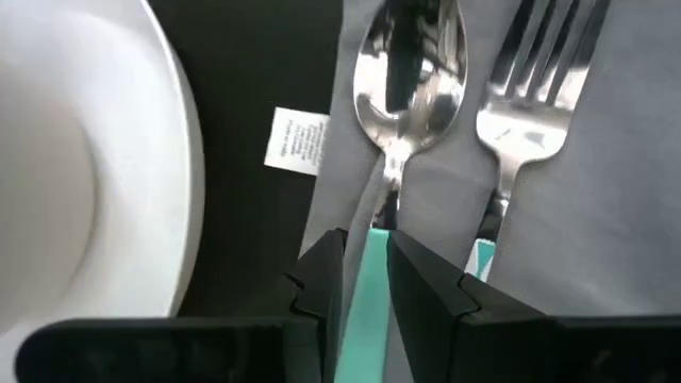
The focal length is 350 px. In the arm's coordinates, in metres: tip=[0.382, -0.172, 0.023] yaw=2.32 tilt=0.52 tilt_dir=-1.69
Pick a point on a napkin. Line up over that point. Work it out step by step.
Napkin: at (617, 214)
Spot straight below the gripper: (383, 244)
Gap right in the image: about 0.072 m
Gap up in the image: about 0.011 m
Image right, in the arm's axes = (cos(yaw), sin(yaw)) = (cos(2.32), sin(2.32)) = (-0.681, 0.732)
Image up, in the arm's axes = (-sin(yaw), cos(yaw)) = (-0.732, -0.681)
Move = gap right * image right + gap up * image up = 0.072 * (-0.681, 0.732) + 0.011 * (-0.732, -0.681) = (-0.057, 0.045) m
New position = tip + move = (0.382, -0.172) + (-0.057, 0.045) = (0.325, -0.127) m
Length of the move = sqrt((-0.057)^2 + 0.045^2) = 0.073 m
Already lined up (within 0.02 m)? 0.073 >= 0.02, so no
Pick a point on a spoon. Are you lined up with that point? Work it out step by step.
Spoon: at (410, 53)
Spot straight below the gripper: (383, 244)
Gap right in the image: about 0.009 m
Gap up in the image: about 0.067 m
Image right, in the arm's axes = (cos(yaw), sin(yaw)) = (cos(2.32), sin(2.32)) = (-0.681, 0.732)
Image up, in the arm's axes = (-sin(yaw), cos(yaw)) = (-0.732, -0.681)
Move = gap right * image right + gap up * image up = 0.009 * (-0.681, 0.732) + 0.067 * (-0.732, -0.681) = (-0.055, -0.039) m
New position = tip + move = (0.382, -0.172) + (-0.055, -0.039) = (0.327, -0.211) m
Length of the move = sqrt((-0.055)^2 + (-0.039)^2) = 0.067 m
Lined up (within 0.02 m)? 0.067 >= 0.02, so no
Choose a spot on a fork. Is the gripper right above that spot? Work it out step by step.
Fork: at (537, 75)
Spot straight below the gripper: (383, 244)
Gap right in the image: about 0.050 m
Gap up in the image: about 0.056 m
Image right, in the arm's axes = (cos(yaw), sin(yaw)) = (cos(2.32), sin(2.32)) = (-0.681, 0.732)
Image up, in the arm's axes = (-sin(yaw), cos(yaw)) = (-0.732, -0.681)
Move = gap right * image right + gap up * image up = 0.050 * (-0.681, 0.732) + 0.056 * (-0.732, -0.681) = (-0.075, -0.002) m
New position = tip + move = (0.382, -0.172) + (-0.075, -0.002) = (0.307, -0.174) m
Length of the move = sqrt((-0.075)^2 + (-0.002)^2) = 0.075 m
Lined up (within 0.02 m)? 0.075 >= 0.02, so no
